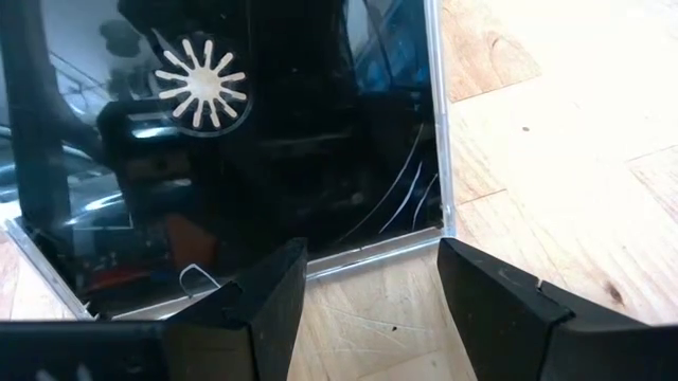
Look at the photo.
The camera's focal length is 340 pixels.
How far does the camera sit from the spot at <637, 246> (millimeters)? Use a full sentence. The camera sees the spot at <637, 246> at a depth of 114 mm.
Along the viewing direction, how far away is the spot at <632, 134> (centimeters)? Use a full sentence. The spot at <632, 134> has a depth from the camera of 13.6 cm.
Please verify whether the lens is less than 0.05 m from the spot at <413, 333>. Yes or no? No
